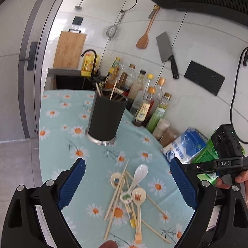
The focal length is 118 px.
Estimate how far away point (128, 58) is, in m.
0.73
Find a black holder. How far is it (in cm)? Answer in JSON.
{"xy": [107, 116], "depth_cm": 34.2}
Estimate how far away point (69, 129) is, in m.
0.40
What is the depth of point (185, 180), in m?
0.08
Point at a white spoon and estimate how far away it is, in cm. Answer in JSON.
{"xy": [139, 172], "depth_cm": 33.3}
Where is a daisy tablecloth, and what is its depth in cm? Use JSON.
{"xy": [57, 133], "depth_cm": 35.3}
